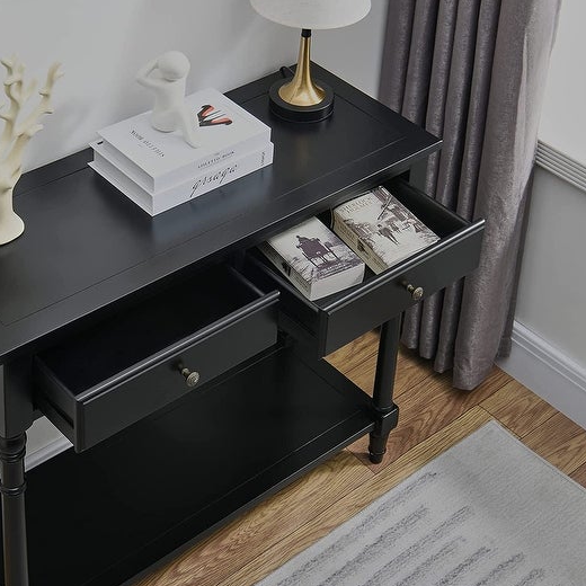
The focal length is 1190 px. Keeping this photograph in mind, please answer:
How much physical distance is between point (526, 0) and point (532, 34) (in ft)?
0.23

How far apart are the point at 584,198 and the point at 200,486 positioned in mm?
986

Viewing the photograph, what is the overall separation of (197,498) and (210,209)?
0.63 meters

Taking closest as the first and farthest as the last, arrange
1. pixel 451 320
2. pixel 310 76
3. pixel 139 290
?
pixel 139 290, pixel 310 76, pixel 451 320

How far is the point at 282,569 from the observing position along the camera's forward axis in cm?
233

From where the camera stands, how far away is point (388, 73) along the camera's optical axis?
8.39 ft

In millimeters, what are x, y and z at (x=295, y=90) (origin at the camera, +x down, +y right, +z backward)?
(-374, 5, -2207)

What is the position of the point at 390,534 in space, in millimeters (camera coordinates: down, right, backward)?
(488, 197, -2413)

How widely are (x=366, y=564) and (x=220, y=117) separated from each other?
92 centimetres

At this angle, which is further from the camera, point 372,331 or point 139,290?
point 372,331

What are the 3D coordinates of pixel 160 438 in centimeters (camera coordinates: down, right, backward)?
(29, -27, -241)

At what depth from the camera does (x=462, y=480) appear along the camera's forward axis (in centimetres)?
254

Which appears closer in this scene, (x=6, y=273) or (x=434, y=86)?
(x=6, y=273)

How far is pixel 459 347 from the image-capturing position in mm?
2694

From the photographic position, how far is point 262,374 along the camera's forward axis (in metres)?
2.56

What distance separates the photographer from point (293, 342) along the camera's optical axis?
2.59 m

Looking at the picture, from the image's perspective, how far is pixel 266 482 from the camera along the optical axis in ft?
7.72

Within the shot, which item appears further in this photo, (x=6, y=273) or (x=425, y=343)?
(x=425, y=343)

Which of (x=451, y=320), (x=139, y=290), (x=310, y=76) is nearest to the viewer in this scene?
(x=139, y=290)

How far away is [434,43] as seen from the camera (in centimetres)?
244

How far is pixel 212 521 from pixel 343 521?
0.99 feet

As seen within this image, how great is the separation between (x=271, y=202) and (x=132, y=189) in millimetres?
233

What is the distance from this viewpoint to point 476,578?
234 centimetres
